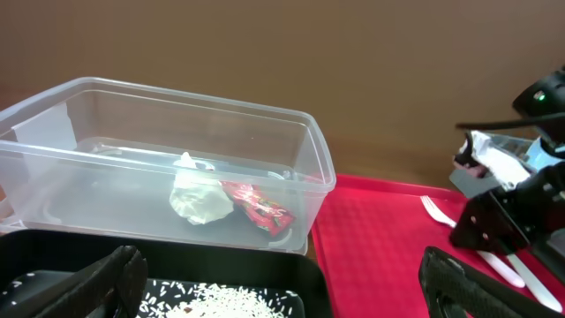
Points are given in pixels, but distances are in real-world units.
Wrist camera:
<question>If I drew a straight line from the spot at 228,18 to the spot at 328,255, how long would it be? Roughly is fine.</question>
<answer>approximately 17 in</answer>
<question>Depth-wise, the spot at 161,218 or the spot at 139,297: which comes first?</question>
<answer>the spot at 139,297</answer>
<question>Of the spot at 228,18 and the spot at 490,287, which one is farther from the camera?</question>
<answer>the spot at 228,18</answer>
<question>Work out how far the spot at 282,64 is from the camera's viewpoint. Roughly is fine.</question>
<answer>approximately 22 in</answer>
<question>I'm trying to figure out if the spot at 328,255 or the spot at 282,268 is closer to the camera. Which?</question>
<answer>the spot at 282,268</answer>
